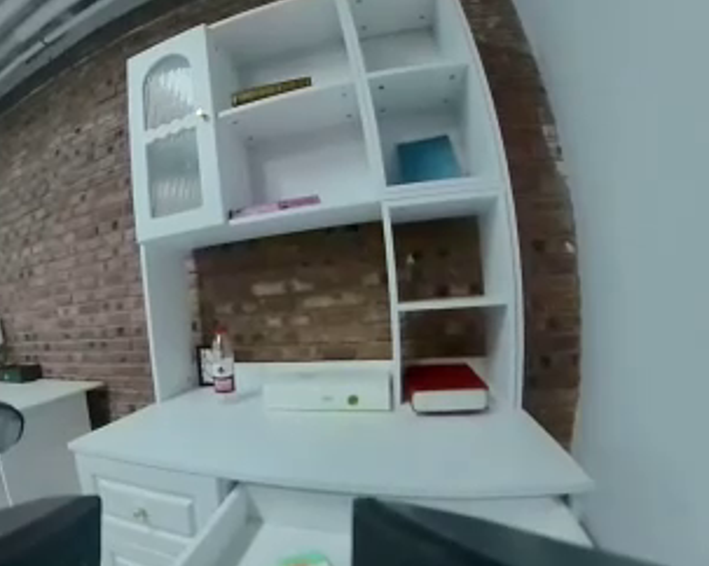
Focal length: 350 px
At what distance from the camera does the spot at pixel [359, 370] appear? Reply in plain English. Answer: It's roughly 1028 millimeters from the lens.
From the camera, how far is the spot at pixel [342, 368]? Reply in plain English. Answer: About 1061 millimeters from the camera.
Tell me the distance between the camera and the spot at pixel [263, 176]. Reply in plain English. Answer: It's 1159 millimeters away.
what depth is the spot at pixel [193, 560] at
Reply in plain English. Answer: The depth is 369 millimeters.
